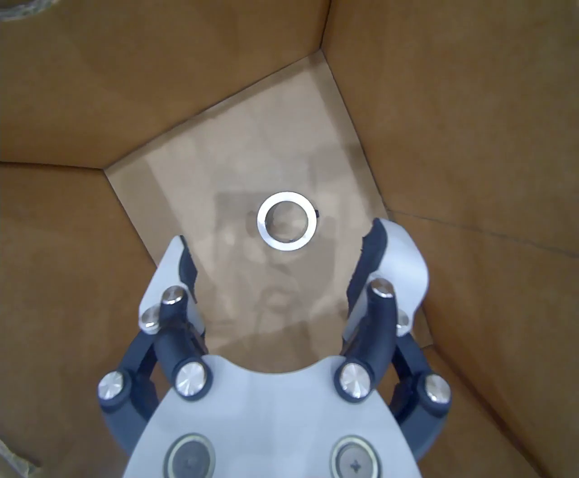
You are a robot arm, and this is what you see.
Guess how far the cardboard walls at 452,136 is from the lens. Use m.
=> around 0.082 m
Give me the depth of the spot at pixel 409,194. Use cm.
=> around 13.7 cm
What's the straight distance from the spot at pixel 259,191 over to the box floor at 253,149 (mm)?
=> around 36 mm
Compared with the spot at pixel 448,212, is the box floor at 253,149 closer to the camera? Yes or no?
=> no
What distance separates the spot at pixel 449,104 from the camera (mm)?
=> around 75 mm
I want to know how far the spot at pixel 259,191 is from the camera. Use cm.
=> around 18.9 cm
